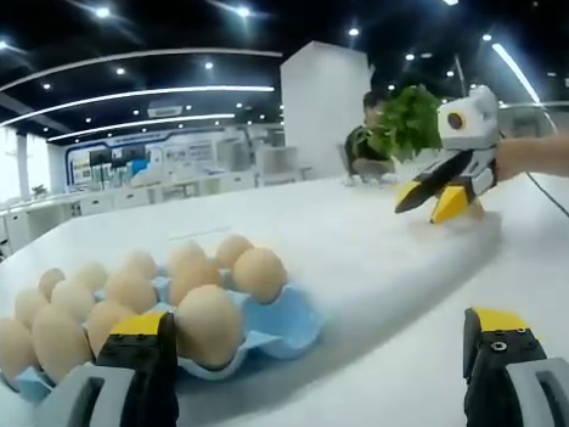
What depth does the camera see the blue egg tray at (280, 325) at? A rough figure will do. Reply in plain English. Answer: Somewhere near 152 mm.
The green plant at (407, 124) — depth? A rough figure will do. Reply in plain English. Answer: 669 mm.
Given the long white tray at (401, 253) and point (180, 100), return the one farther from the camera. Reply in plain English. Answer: Point (180, 100) is farther.
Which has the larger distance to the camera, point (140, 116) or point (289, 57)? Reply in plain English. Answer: That's point (140, 116).
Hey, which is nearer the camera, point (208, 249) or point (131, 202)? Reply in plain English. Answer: Point (208, 249) sits closer.
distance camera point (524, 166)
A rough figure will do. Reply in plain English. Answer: Roughly 235 mm from the viewpoint.
